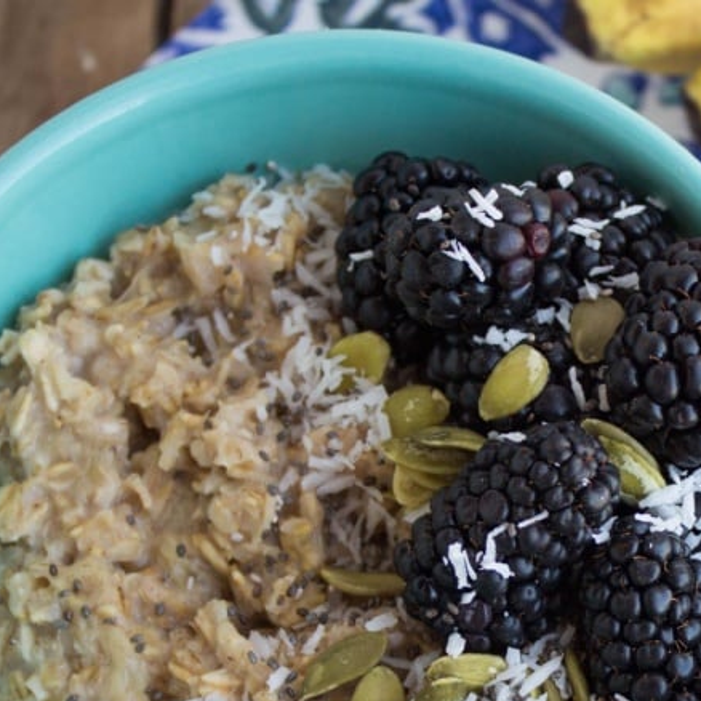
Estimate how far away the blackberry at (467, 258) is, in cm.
37.7
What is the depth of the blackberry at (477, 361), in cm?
38.3
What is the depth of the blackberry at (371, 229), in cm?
39.5
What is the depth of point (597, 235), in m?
0.39
